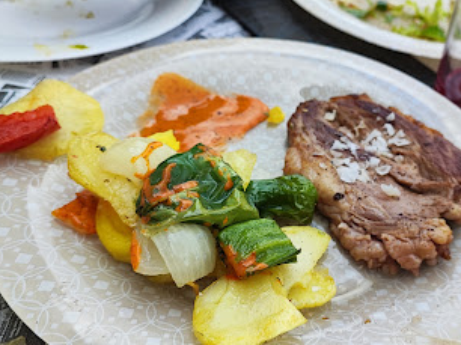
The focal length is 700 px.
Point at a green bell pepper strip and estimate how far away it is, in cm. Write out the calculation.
Pixel: (193, 193)
Edge pixels: (137, 198), (241, 190)
Apparent span = √((241 − 137)² + (198 − 190)²) = 104 px
Actual span ≈ 4.8 cm
Depth = focal length × actual span ÷ apparent span = 700 × 4.8 ÷ 104 = 32.3 cm
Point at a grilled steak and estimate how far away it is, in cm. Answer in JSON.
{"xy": [386, 181], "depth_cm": 38.2}
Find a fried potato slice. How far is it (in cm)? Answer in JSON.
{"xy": [65, 112], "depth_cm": 37.5}
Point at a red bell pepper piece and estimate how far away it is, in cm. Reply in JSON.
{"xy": [11, 130], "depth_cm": 35.1}
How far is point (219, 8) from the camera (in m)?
0.57
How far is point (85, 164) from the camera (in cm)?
33.5
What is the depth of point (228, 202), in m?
0.32
